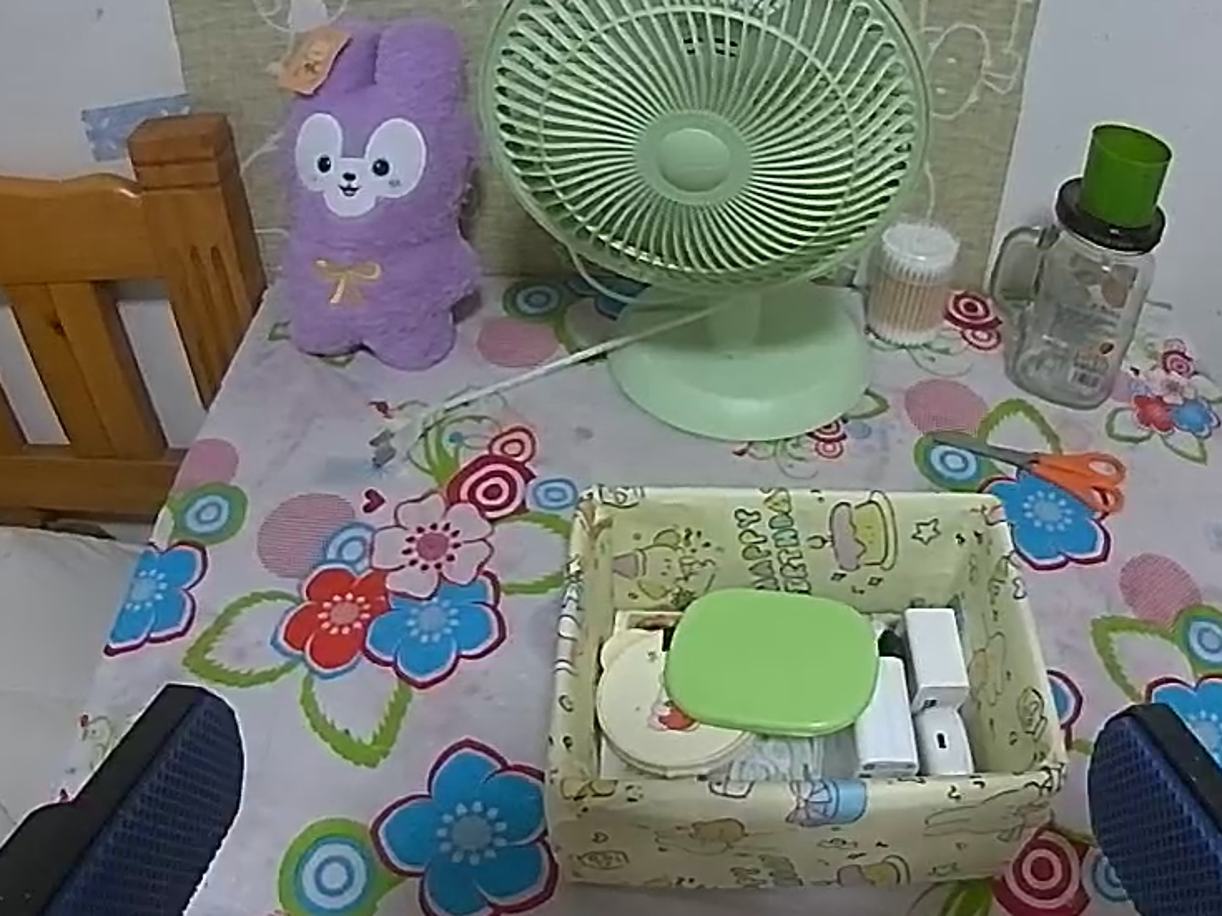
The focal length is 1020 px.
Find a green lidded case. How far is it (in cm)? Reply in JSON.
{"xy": [765, 662], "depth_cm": 43.6}
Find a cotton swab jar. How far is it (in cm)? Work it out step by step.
Position in the image: (918, 283)
Edges: (898, 347), (918, 222)
Size in the image = sqrt((918 - 898)^2 + (347 - 222)^2) = 127 px
True size: about 9.0 cm
Depth = focal length * true size / size in the image = 1020 * 9.0 / 127 = 72.3 cm
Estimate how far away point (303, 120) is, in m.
0.619
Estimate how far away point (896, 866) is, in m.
0.387
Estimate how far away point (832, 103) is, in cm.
43.7
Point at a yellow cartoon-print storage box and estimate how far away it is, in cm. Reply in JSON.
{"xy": [795, 830], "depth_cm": 35.6}
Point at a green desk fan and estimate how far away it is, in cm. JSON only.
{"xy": [705, 155], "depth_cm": 45.9}
